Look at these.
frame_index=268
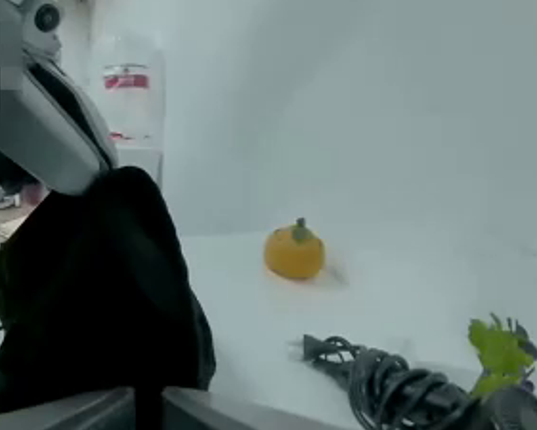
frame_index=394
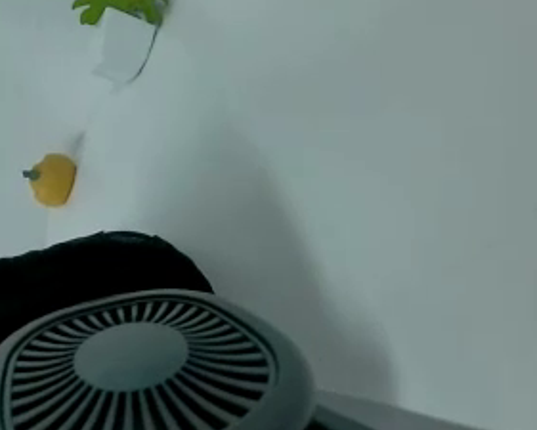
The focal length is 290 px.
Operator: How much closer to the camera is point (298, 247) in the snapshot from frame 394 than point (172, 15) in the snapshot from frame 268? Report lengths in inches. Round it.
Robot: 37 inches
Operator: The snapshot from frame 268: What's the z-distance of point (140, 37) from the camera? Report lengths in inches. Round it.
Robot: approximately 43 inches
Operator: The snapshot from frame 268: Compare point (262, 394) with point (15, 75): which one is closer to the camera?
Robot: point (15, 75)
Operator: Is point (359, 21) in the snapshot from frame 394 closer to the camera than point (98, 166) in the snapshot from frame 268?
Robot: no
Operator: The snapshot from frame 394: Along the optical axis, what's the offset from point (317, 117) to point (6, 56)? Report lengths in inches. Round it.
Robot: approximately 6 inches
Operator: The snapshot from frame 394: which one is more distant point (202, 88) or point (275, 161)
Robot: point (202, 88)
